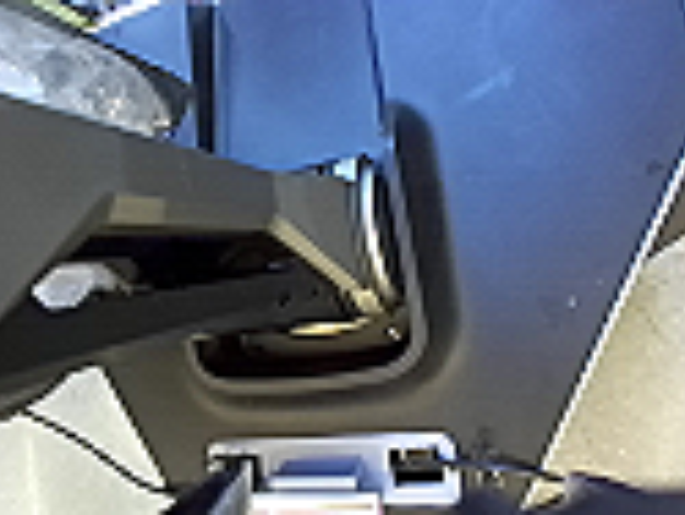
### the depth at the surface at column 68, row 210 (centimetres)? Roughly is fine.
13 centimetres.

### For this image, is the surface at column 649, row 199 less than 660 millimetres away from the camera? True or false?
True.

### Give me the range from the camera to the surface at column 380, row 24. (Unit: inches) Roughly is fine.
16 inches.

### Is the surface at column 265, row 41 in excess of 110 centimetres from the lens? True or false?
False.

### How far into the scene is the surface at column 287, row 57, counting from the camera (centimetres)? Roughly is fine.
48 centimetres.

